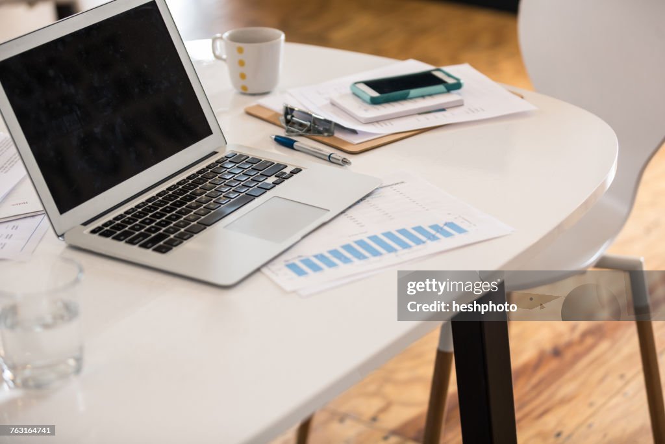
I'm curious how long the teal phone case located at (x=407, y=91) is. Reply in plain English.
Answer: around 0.14 m
The ballpoint pen located at (x=311, y=149) and the bar chart printout located at (x=382, y=234): which of them is farther from the lens? Reply in plain English.
Answer: the ballpoint pen
The length of the smartphone located at (x=406, y=86) is what? Reply in plain English.
Answer: Roughly 0.14 m at its longest.
